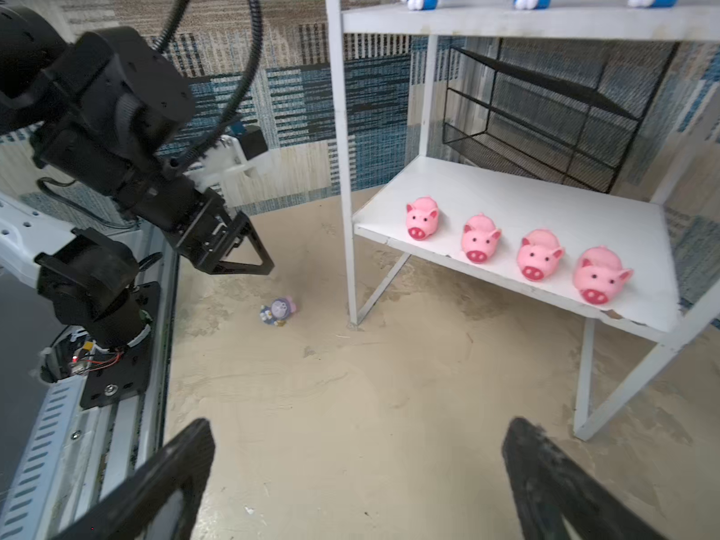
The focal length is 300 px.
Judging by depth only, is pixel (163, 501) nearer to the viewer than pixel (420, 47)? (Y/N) Y
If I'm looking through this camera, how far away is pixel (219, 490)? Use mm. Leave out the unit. 305
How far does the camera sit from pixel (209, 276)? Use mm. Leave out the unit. 531
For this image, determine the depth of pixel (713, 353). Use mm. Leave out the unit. 386
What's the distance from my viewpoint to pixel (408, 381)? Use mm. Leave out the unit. 378
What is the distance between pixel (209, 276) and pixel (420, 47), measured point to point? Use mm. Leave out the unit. 632
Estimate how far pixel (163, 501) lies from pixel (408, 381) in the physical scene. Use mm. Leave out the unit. 333
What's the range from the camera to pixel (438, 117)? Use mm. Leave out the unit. 783
